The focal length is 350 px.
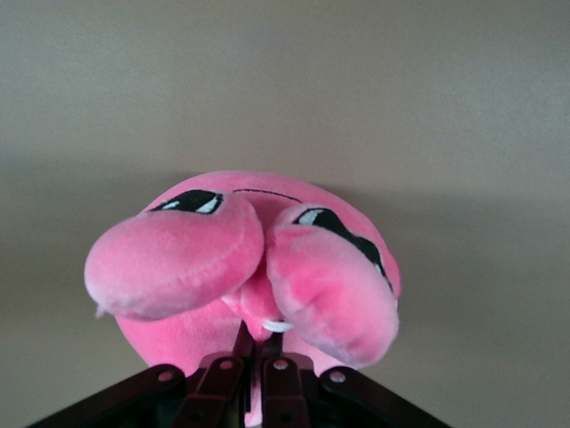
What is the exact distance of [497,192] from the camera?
27.9 cm

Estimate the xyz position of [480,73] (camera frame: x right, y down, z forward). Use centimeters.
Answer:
(14.6, -10.7, 25.8)

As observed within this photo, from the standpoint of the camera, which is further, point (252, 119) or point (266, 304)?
point (252, 119)

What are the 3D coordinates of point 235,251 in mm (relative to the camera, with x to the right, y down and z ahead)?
(-16, 12, 109)

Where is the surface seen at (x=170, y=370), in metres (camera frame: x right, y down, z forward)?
(-0.039, 0.051, 0.113)

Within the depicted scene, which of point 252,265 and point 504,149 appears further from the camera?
point 504,149

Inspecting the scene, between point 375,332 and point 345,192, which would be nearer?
point 375,332

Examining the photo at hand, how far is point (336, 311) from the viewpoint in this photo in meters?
0.104

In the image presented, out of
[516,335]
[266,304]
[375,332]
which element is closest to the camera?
[375,332]

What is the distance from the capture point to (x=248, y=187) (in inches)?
6.69

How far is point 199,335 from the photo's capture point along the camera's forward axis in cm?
15.4

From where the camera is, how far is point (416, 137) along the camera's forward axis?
0.882 ft

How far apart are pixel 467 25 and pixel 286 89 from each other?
14.0 centimetres

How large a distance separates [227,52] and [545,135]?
0.254 m

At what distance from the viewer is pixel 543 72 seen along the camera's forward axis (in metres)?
0.258

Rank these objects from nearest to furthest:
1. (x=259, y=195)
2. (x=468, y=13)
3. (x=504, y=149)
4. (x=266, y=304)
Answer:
(x=266, y=304), (x=259, y=195), (x=468, y=13), (x=504, y=149)

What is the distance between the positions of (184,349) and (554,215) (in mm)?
302

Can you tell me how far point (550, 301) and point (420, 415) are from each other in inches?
11.23

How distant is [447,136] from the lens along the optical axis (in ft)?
0.882

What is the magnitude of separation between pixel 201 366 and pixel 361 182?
197 mm

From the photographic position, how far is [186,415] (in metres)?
0.088

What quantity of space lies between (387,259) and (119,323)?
0.562 ft

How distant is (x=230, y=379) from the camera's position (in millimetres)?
110
